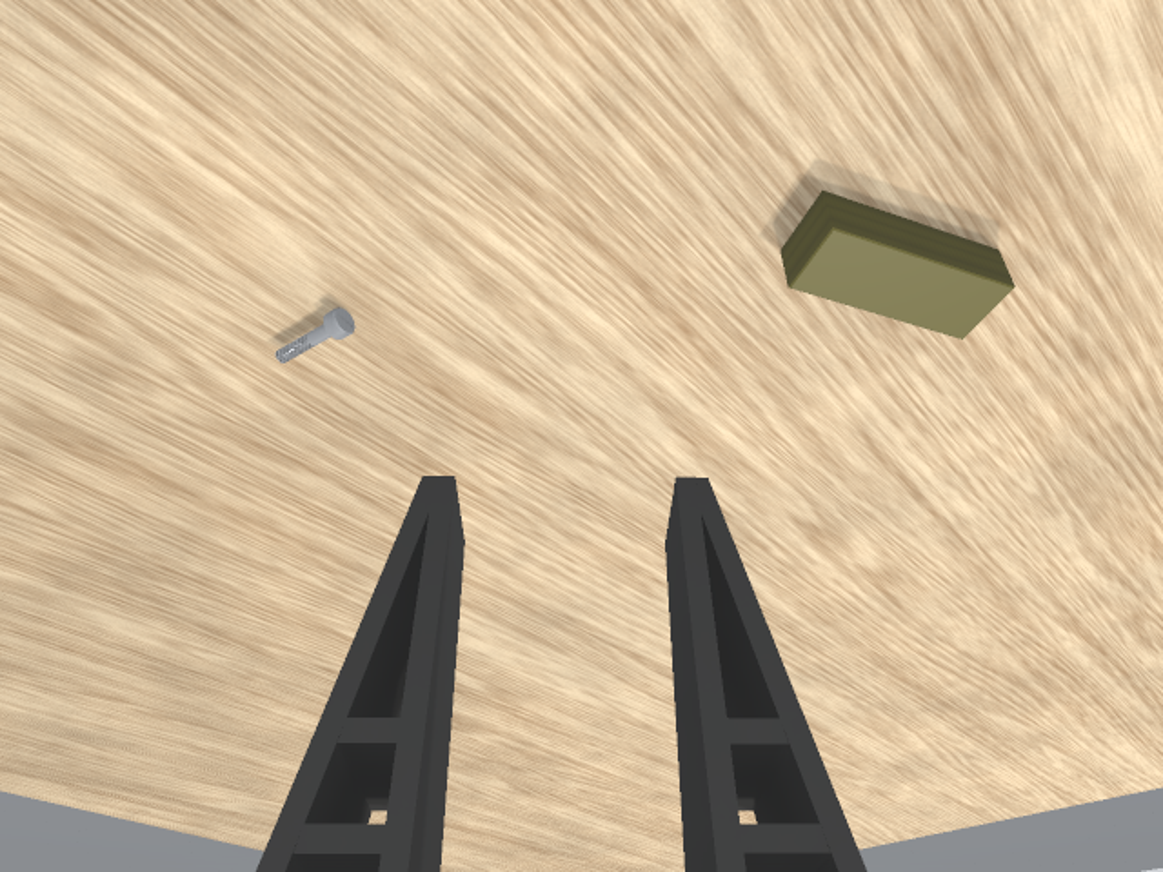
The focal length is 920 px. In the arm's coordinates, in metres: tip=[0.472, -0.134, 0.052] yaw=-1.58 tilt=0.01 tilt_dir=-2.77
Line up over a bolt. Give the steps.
Bolt: at (331, 326)
Going straight down, the gripper lands at: (566, 15)
Error right in the image ≈ -0.059 m
Error up in the image ≈ -0.078 m
Image right, in the arm's axes = (cos(yaw), sin(yaw)) = (cos(-1.58), sin(-1.58)) = (-0.009, -1.000)
Image up, in the arm's axes = (-sin(yaw), cos(yaw)) = (1.000, -0.009)
Move = error right × image right + error up × image up = -0.059 × (-0.009, -1.000) + (-0.078) × (1.000, -0.009) = (-0.077, 0.060) m
Target = tip + move = (0.472, -0.134) + (-0.077, 0.060) = (0.395, -0.074) m
Distance to move = √((-0.077)² + 0.060²) = 0.098 m
Already lined up (within 0.02 m)? 0.098 ≥ 0.02, so no
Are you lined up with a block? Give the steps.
Block: at (894, 266)
Going straight down, the gripper lands at: (566, 15)
Error right in the image ≈ 0.075 m
Error up in the image ≈ -0.050 m
Image right, in the arm's axes = (cos(yaw), sin(yaw)) = (cos(-1.58), sin(-1.58)) = (-0.009, -1.000)
Image up, in the arm's axes = (-sin(yaw), cos(yaw)) = (1.000, -0.009)
Move = error right × image right + error up × image up = 0.075 × (-0.009, -1.000) + (-0.050) × (1.000, -0.009) = (-0.051, -0.075) m
Target = tip + move = (0.472, -0.134) + (-0.051, -0.075) = (0.421, -0.209) m
Distance to move = √((-0.051)² + (-0.075)²) = 0.091 m
Lined up (within 0.02 m)? 0.091 ≥ 0.02, so no
